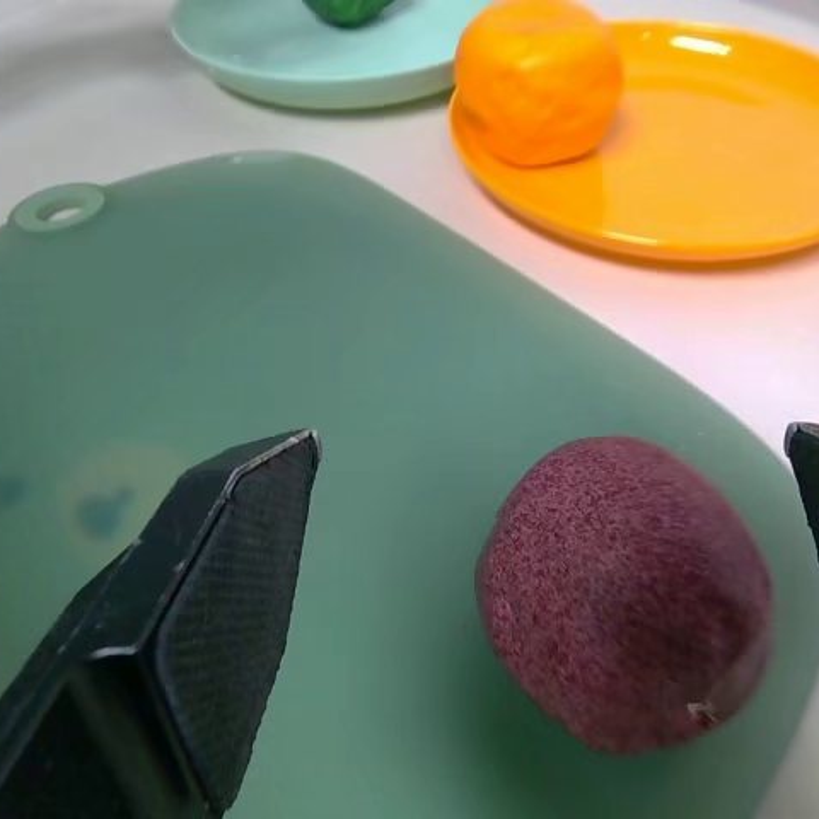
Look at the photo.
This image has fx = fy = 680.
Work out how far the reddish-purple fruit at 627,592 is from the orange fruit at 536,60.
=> 0.225 metres
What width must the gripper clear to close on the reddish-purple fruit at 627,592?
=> 0.060 metres
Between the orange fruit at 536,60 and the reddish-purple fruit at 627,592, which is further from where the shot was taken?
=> the orange fruit
